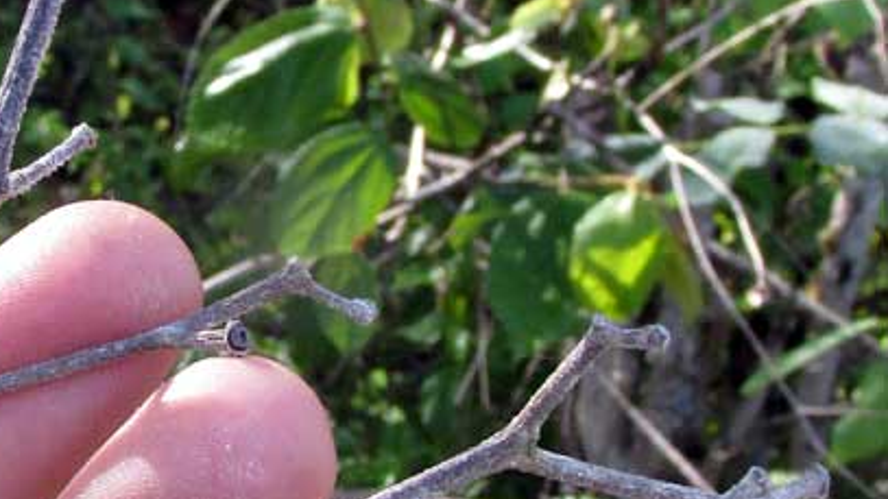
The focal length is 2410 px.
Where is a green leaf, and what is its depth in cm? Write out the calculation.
Position in the image: (276, 83)
Opposite edges: (186, 140), (354, 29)
Size in pixels = sqrt((354 - 186)^2 + (140 - 29)^2) = 201 px
Actual size: about 5.0 cm
Depth = focal length * actual size / size in pixels = 2410 * 5.0 / 201 = 60.0 cm
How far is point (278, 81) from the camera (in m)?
0.60
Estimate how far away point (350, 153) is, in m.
0.59
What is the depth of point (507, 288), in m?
0.60
